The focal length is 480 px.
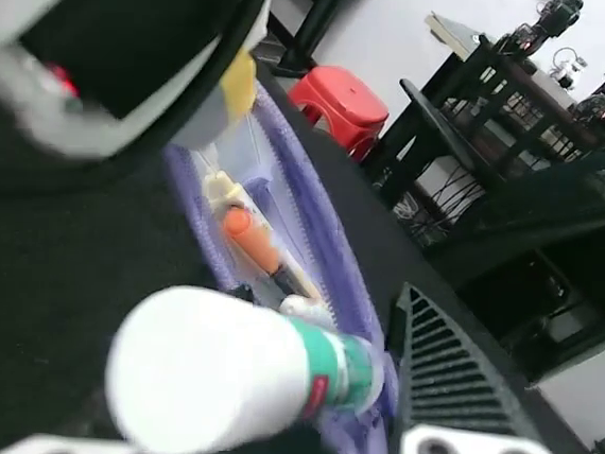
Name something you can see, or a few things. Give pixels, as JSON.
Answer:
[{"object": "orange pen", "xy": [248, 242]}]

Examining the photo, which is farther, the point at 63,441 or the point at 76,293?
the point at 76,293

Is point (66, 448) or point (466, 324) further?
point (466, 324)

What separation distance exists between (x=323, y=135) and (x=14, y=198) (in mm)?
284

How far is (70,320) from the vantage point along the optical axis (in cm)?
23.6

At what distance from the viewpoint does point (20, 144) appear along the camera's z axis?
0.915ft

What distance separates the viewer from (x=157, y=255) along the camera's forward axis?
0.284 metres

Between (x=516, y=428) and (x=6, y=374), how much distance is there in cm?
20.7

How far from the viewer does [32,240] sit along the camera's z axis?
249 mm

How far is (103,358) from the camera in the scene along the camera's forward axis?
9.18 inches

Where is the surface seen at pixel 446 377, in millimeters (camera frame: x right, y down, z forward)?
(28, 29, 95)

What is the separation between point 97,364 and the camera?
0.230 metres

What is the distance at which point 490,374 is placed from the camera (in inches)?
3.66

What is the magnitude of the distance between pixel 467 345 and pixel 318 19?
2.195 metres

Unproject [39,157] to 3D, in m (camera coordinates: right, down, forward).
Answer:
(-0.153, -0.041, 0.280)

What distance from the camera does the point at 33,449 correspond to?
7.3cm

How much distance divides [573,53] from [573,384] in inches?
45.72

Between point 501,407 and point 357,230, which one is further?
point 357,230
